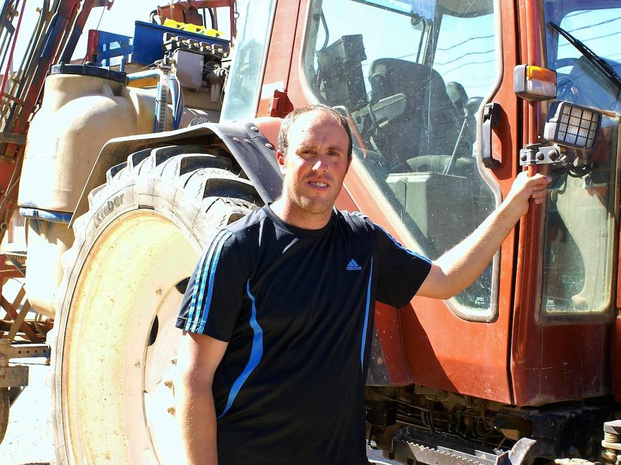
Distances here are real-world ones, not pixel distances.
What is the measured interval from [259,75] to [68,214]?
164 centimetres

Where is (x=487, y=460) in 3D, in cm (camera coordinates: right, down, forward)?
(53, 69, 235)

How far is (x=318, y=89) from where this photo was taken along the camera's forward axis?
9.75 ft

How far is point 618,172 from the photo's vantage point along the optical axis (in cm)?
241

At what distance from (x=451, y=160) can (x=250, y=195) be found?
0.73 metres

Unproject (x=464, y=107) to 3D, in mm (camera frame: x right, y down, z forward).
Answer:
(495, -403, 2508)

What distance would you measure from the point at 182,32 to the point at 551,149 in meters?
3.79

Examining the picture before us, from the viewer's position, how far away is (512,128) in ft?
7.56

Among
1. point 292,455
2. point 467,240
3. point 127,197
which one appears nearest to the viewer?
point 292,455

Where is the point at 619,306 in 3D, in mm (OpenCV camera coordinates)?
(966, 232, 2441)

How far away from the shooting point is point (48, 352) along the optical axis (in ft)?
13.0

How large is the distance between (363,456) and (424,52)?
138 cm

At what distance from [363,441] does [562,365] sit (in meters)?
0.70

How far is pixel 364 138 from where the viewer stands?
2802mm

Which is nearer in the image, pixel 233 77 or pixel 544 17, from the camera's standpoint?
pixel 544 17

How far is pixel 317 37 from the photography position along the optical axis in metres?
3.00

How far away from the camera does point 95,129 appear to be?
4.32 meters

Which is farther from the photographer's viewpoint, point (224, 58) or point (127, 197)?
point (224, 58)

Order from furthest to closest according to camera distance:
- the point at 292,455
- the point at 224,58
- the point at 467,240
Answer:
the point at 224,58
the point at 467,240
the point at 292,455

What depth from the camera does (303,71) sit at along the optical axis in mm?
3024

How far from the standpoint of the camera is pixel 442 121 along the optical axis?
8.40ft

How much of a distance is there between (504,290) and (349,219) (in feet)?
1.78

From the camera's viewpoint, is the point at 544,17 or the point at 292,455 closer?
the point at 292,455
